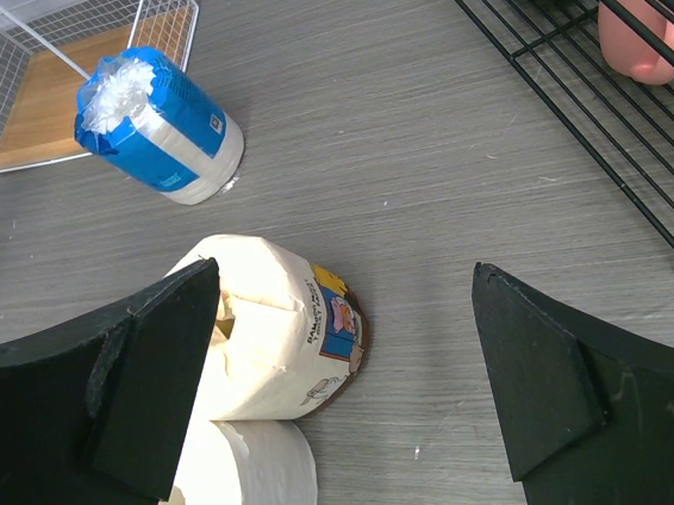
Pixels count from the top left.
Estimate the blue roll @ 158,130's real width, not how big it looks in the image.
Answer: roughly 99 millimetres
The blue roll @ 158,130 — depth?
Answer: That's 389 millimetres.
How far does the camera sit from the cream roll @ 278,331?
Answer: I'd estimate 266 millimetres.
